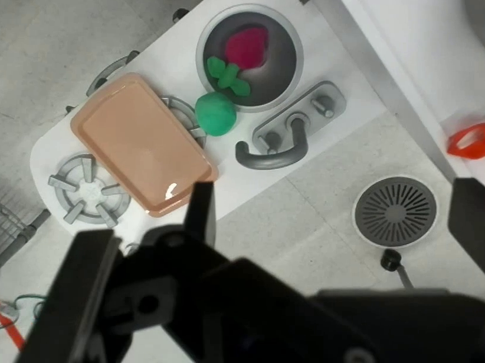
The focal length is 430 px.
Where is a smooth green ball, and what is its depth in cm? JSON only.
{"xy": [216, 114], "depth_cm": 64.8}
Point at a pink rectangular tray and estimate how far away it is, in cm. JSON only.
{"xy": [145, 145], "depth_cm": 69.7}
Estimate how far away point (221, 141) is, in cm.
70.2
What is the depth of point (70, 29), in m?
1.118
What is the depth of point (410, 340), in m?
0.080
